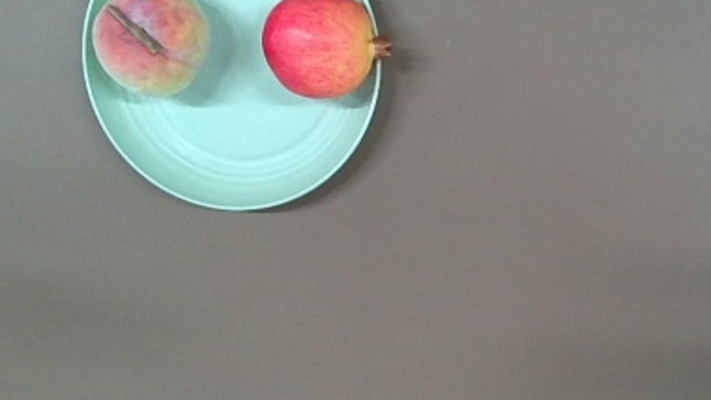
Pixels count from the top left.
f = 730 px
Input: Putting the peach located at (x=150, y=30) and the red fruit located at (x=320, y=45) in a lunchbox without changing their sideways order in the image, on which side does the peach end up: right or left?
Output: left
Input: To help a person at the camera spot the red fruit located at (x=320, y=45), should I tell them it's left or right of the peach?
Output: right
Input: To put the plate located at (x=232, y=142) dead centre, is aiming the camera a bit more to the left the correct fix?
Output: yes
